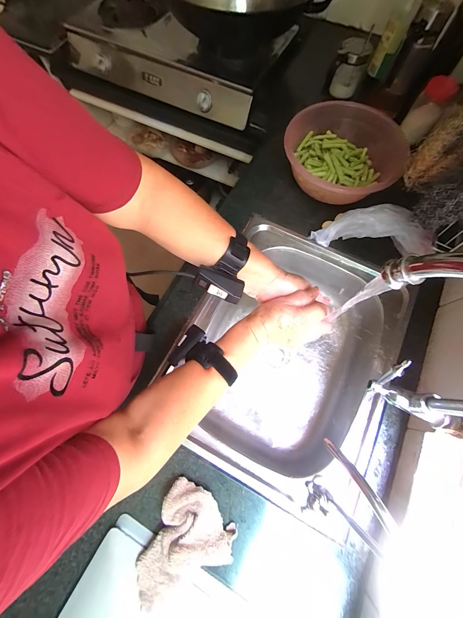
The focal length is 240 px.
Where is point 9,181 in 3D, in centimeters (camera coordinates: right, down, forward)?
(-15.0, -8.6, 16.4)

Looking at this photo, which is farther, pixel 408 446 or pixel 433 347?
pixel 433 347

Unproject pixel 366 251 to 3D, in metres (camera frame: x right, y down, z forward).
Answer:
(0.286, -0.121, 0.517)

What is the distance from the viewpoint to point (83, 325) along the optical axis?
25.0cm

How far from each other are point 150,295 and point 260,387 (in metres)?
0.34

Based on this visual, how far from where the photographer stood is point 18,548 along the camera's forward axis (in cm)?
14.4

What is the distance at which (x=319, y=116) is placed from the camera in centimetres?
57.5

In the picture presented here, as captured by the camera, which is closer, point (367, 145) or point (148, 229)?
point (148, 229)

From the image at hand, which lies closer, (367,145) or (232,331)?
(232,331)

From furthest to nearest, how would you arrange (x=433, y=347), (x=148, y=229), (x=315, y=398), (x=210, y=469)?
(x=315, y=398), (x=433, y=347), (x=210, y=469), (x=148, y=229)

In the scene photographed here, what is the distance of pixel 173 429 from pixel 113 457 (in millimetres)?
69

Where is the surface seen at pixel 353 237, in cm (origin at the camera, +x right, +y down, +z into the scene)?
(25.5, -14.9, 50.9)

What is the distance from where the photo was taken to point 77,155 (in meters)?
0.21

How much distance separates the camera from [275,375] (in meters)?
0.59

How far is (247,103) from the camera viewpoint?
2.354 feet

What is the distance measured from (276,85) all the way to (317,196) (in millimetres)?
512

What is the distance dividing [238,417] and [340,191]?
1.695ft

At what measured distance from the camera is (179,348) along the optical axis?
37.7 cm

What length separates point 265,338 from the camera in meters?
0.37

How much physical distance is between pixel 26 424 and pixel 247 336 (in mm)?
255

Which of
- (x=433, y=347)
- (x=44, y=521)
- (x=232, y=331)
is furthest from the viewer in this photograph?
(x=433, y=347)

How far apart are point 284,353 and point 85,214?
1.623 feet

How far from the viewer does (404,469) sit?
0.39 meters
